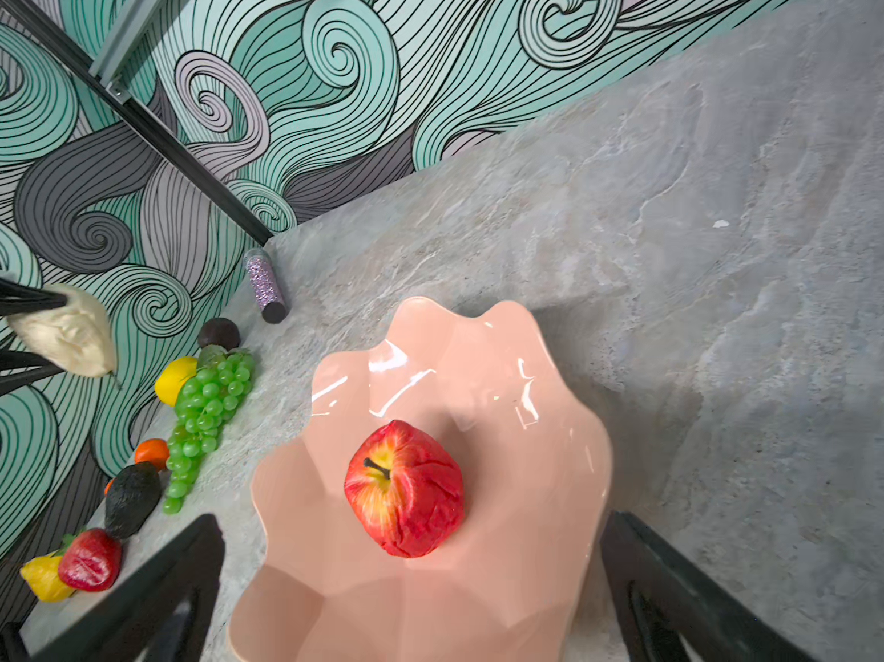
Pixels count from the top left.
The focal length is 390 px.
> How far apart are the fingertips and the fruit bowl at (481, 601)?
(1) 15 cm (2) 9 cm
1
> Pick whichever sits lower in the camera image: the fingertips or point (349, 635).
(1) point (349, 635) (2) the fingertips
1
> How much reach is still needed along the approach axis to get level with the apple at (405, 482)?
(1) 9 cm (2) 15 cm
1
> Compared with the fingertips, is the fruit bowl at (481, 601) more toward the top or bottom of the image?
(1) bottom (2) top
1
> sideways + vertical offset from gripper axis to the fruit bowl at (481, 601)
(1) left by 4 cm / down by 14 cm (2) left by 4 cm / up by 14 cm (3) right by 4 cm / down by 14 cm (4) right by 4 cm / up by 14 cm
3
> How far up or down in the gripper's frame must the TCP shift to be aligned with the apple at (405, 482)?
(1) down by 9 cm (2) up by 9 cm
1
